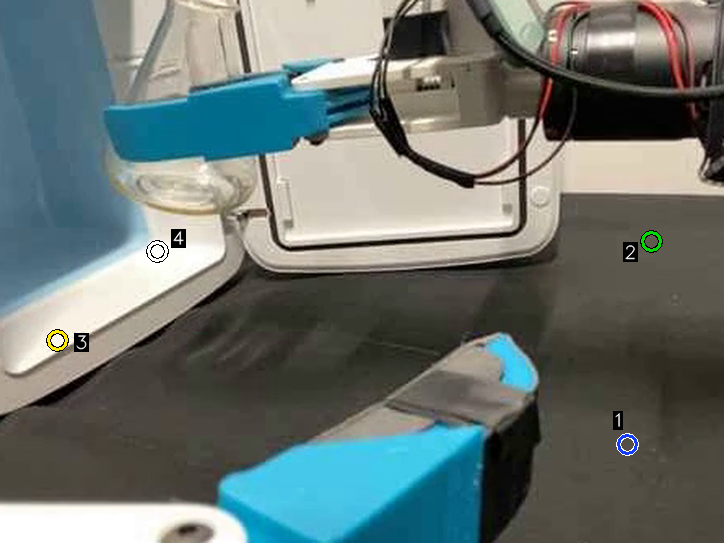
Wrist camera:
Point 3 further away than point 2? No.
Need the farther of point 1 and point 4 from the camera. Point 4.
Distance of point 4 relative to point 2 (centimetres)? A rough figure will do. 43 cm.
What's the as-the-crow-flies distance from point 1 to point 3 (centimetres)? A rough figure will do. 37 cm.
